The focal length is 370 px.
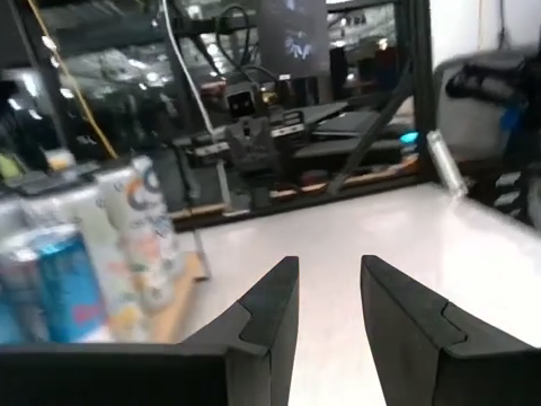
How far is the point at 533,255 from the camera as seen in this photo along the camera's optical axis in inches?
16.79

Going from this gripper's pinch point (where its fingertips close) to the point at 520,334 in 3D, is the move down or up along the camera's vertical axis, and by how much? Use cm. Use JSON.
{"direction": "down", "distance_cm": 9.9}

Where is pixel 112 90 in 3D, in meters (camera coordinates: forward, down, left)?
(3.315, -0.992, 1.395)

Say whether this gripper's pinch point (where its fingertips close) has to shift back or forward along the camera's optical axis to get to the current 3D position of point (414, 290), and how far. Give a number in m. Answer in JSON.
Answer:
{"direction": "back", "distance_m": 0.031}

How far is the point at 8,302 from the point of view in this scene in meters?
0.188

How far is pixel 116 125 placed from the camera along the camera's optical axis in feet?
11.042

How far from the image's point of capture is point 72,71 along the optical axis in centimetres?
326.3

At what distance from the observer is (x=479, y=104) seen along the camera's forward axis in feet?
2.922

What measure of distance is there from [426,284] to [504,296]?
0.262 ft

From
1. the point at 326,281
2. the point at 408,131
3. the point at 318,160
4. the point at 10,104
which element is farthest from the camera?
the point at 10,104

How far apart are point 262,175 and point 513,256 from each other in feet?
1.546

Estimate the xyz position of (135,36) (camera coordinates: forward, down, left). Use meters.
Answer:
(3.264, -1.454, 1.172)

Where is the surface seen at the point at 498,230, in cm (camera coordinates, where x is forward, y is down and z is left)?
(50.2, 4.0, -32.9)

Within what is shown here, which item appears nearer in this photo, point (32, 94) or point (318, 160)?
point (318, 160)

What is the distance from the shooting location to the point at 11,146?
2969 millimetres

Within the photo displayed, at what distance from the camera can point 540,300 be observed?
34.9 centimetres

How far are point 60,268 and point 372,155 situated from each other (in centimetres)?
79.5

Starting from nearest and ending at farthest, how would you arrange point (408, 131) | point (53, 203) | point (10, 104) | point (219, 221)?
1. point (53, 203)
2. point (219, 221)
3. point (408, 131)
4. point (10, 104)

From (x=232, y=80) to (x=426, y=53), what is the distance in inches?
15.38

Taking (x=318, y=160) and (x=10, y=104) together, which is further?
(x=10, y=104)

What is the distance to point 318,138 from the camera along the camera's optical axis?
1.146 m

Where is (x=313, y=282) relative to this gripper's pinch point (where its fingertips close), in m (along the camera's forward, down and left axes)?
(0.358, 0.082, -0.039)

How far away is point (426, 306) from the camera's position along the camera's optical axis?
70 millimetres

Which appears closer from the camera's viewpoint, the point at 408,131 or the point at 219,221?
the point at 219,221

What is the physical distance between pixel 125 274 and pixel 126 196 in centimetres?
7.8

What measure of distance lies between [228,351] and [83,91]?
377.4 centimetres

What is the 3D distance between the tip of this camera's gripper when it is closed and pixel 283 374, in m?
0.044
